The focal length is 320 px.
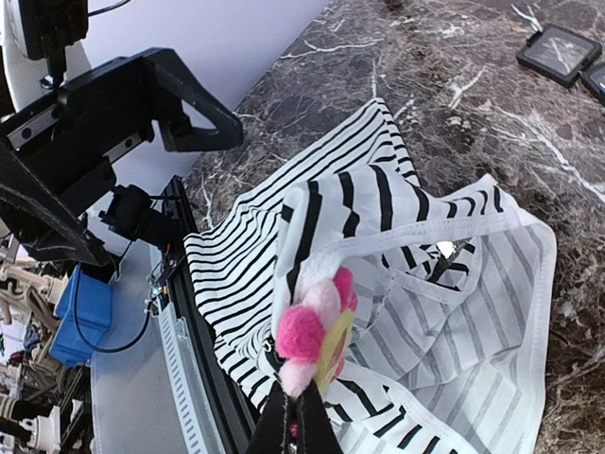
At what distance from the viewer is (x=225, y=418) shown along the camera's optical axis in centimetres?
31.2

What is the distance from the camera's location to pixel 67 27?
0.11 meters

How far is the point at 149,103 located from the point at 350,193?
0.452 ft

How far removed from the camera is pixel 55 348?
0.63 m

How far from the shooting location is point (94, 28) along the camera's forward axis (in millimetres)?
478

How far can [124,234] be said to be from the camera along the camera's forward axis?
1.605 ft

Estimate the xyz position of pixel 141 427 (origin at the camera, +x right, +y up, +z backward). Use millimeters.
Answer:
(-246, -322, -413)

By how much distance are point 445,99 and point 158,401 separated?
1.796 feet

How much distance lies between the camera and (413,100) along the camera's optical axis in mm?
327

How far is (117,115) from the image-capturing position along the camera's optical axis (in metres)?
0.17

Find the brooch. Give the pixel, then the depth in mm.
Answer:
(318, 325), 95 mm

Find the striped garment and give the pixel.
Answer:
(416,274)

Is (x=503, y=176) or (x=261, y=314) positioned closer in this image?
(x=503, y=176)

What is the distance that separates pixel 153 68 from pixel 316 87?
36.7cm

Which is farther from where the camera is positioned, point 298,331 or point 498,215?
point 498,215

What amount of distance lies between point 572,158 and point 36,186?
0.34 metres

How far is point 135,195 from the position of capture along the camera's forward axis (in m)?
0.49

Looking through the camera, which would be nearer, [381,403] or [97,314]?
[381,403]

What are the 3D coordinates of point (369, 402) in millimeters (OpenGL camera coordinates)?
(52, -121, -199)
